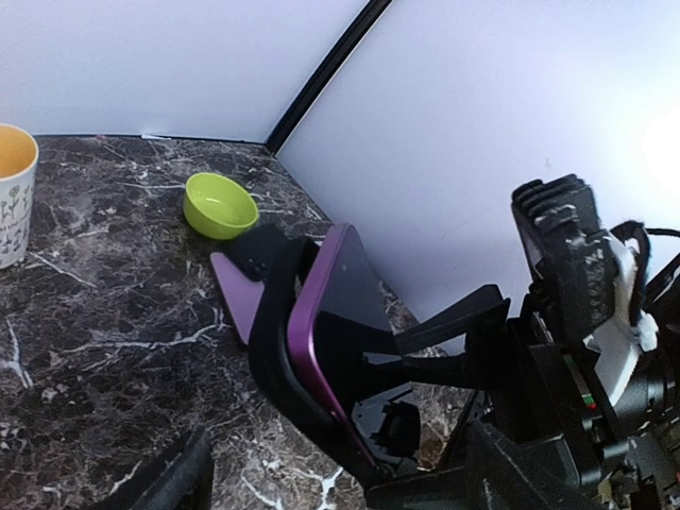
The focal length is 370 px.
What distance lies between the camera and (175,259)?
43.3cm

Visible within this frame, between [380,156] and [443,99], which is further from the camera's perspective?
[380,156]

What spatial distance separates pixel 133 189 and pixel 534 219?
1.672 ft

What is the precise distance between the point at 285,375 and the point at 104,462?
0.26 m

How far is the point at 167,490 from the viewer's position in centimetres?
5.9

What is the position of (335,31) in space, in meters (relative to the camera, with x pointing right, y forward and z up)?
(0.009, 0.709, 0.502)

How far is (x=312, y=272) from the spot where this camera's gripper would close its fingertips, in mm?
54

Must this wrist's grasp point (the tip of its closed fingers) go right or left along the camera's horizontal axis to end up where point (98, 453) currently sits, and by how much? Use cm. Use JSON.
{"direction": "left", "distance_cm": 19.6}

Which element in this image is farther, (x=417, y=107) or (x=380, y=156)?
(x=380, y=156)

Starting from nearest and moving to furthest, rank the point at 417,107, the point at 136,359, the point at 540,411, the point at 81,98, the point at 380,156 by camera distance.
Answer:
1. the point at 540,411
2. the point at 136,359
3. the point at 81,98
4. the point at 417,107
5. the point at 380,156

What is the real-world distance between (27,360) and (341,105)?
77.6cm

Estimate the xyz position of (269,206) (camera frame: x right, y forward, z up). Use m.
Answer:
(-0.113, 0.657, 0.091)

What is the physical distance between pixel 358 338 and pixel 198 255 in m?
0.39

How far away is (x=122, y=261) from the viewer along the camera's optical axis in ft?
1.24

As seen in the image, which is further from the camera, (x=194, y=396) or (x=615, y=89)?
(x=615, y=89)

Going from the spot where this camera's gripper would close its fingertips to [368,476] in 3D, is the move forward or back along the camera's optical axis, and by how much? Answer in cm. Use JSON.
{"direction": "forward", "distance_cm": 2.2}

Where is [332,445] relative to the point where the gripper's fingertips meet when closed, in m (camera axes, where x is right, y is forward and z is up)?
(-0.002, 0.013, -0.006)

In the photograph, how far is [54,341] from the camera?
10.44 inches

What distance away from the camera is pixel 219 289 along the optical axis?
1.469 feet

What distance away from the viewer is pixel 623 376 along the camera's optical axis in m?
0.11

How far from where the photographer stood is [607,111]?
50.5cm

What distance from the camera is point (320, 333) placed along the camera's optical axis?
0.10m

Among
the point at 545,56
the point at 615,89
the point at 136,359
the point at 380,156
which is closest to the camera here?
the point at 136,359

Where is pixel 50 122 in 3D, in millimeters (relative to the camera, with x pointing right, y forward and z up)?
(-434, 421, 207)

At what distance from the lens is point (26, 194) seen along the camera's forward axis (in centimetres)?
24.0

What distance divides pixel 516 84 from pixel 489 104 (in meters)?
0.07

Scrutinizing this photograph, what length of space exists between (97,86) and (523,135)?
0.75 metres
